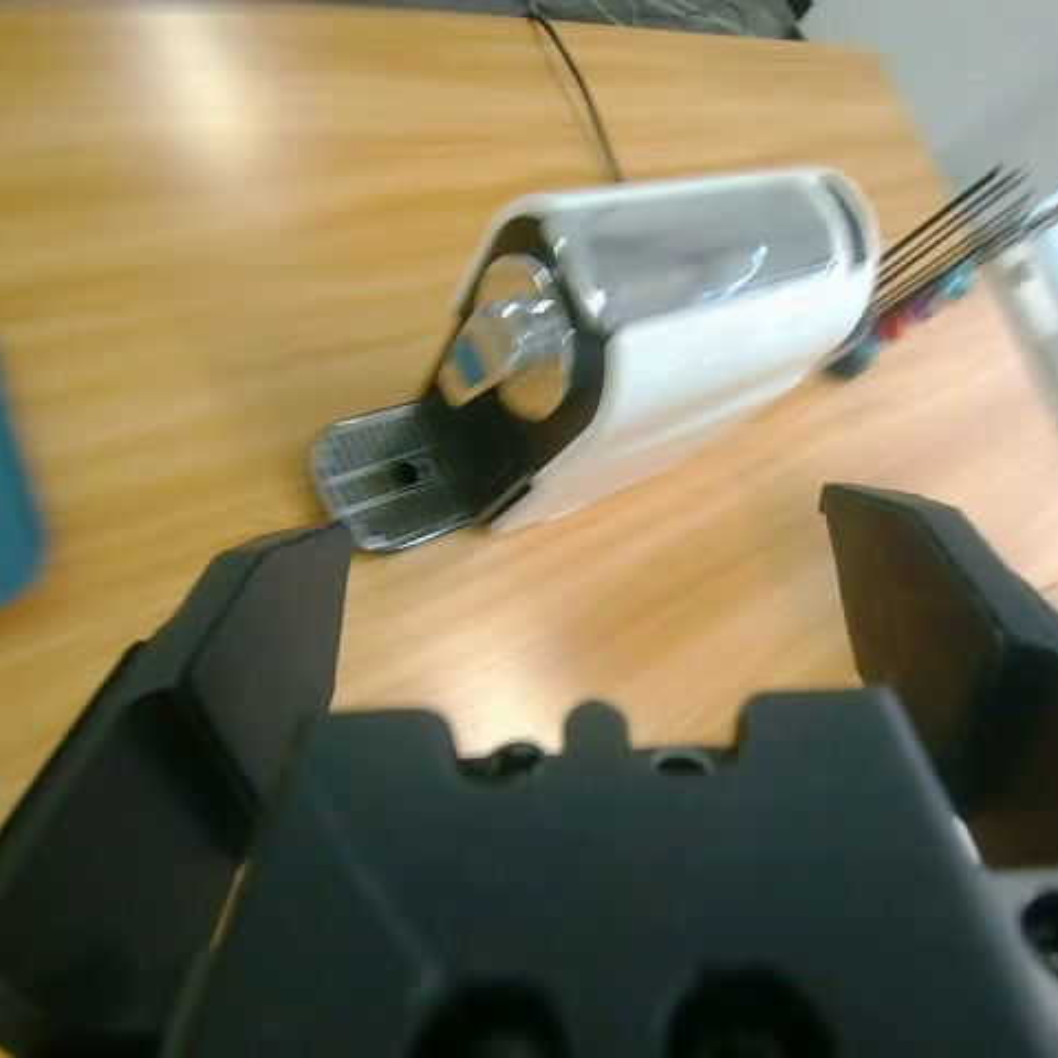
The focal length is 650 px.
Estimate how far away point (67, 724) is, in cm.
31.0
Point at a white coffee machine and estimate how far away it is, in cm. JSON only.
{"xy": [638, 314], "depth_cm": 25.8}
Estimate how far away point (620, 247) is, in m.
0.260
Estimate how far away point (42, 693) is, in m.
0.309
